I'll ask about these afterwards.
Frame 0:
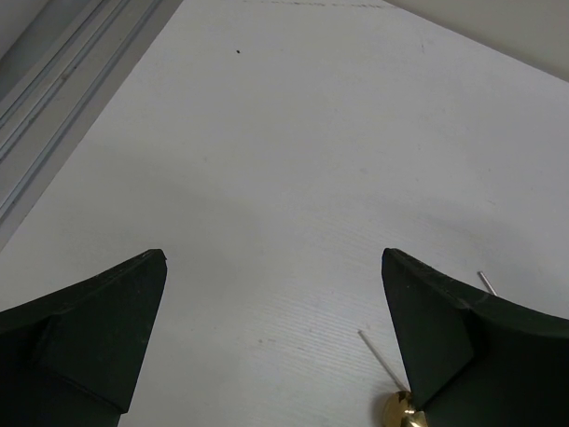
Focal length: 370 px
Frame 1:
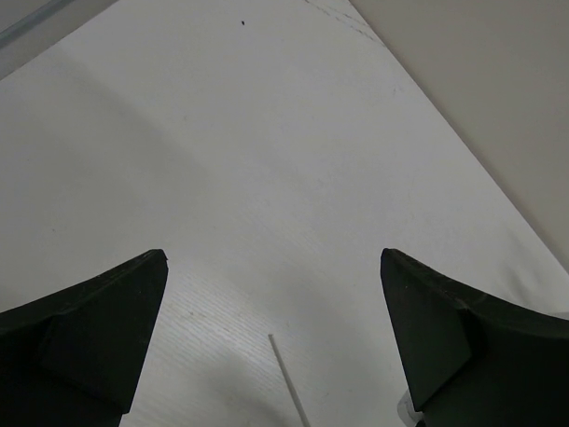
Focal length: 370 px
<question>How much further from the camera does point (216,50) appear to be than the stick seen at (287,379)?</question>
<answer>Approximately 0.050 m.</answer>
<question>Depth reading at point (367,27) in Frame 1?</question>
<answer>Approximately 0.535 m.</answer>
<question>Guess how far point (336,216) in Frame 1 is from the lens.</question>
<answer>Approximately 0.393 m.</answer>
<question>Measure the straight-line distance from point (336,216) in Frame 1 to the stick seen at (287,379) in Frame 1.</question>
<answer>Approximately 0.171 m.</answer>
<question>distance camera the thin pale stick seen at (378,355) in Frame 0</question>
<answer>Approximately 0.289 m.</answer>
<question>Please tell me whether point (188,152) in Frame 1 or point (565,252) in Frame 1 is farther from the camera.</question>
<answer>Point (565,252) in Frame 1.</answer>
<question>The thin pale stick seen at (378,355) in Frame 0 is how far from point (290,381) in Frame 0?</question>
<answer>Approximately 0.075 m.</answer>
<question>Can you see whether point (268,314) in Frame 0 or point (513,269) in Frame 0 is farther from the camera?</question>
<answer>Point (513,269) in Frame 0.</answer>
